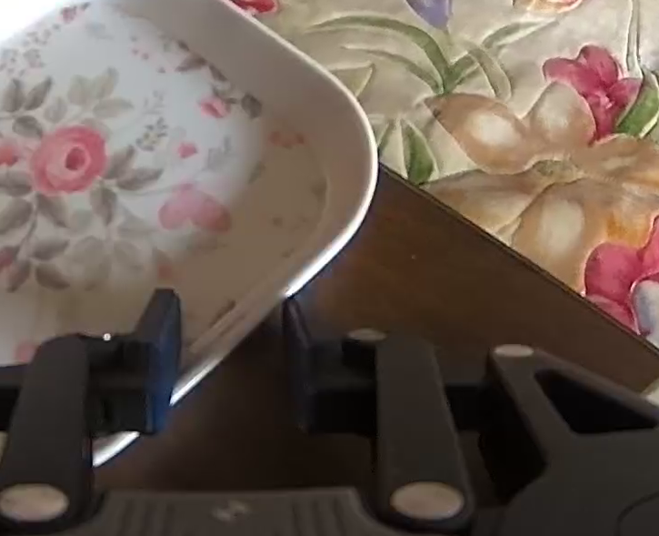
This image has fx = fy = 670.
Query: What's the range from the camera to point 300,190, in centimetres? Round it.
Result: 18
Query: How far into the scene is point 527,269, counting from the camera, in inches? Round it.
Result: 8
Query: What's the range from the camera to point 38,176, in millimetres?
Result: 174
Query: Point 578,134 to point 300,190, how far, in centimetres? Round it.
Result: 46
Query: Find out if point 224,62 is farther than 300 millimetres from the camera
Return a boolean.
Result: False
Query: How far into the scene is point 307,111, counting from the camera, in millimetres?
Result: 179
